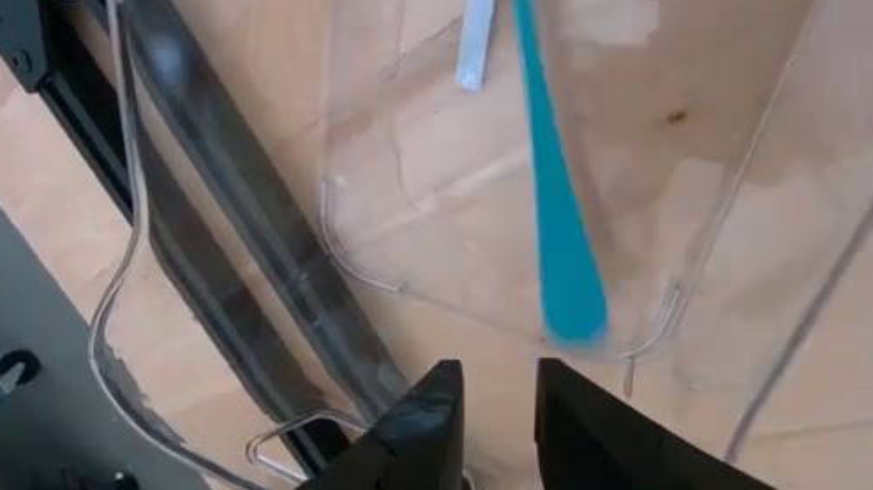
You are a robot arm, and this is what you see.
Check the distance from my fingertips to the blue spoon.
11.4 cm
